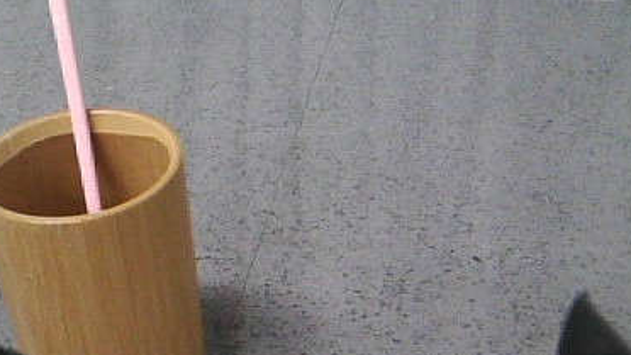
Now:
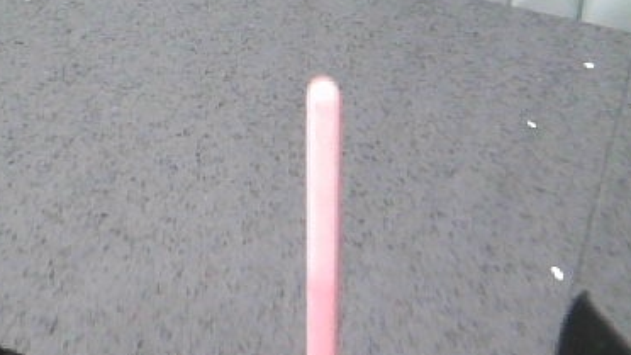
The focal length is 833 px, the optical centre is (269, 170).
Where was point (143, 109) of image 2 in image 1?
out of view
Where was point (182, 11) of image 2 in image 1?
out of view
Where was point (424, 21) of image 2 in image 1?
[188, 6]
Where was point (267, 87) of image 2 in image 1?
hidden
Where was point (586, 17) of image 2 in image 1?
out of view
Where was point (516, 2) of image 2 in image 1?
out of view
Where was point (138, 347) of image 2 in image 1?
out of view
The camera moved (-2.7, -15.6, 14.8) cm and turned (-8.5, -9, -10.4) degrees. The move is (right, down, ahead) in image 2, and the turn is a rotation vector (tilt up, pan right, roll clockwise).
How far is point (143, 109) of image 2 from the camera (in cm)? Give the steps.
In image 1: out of view, so can't triangulate
Depth by eye ≈ 51.4 cm
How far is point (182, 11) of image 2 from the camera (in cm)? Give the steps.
In image 1: out of view, so can't triangulate
Depth by eye ≈ 59.8 cm
